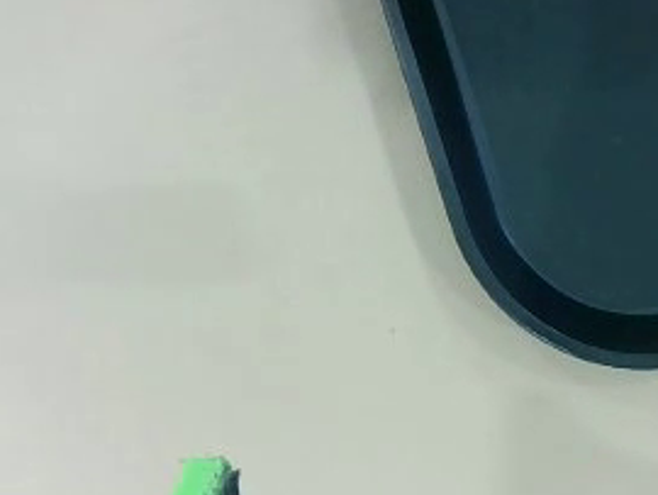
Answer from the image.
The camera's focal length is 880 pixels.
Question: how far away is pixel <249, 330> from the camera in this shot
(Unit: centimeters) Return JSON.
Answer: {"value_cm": 27.3}

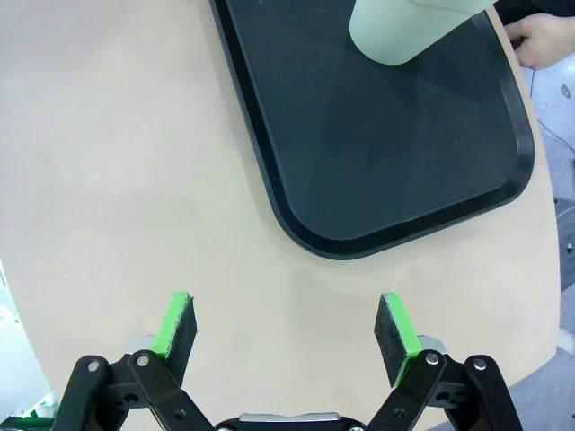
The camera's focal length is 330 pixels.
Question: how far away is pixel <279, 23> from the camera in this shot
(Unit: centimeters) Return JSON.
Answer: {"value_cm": 24.7}

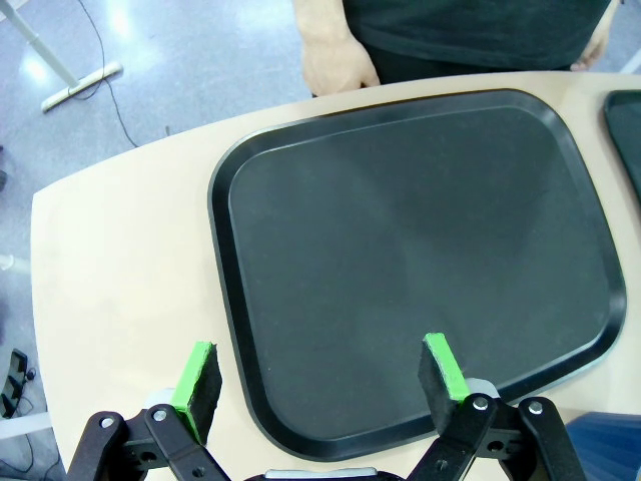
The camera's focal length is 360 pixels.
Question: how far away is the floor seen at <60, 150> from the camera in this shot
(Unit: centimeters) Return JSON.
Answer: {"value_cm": 129.7}

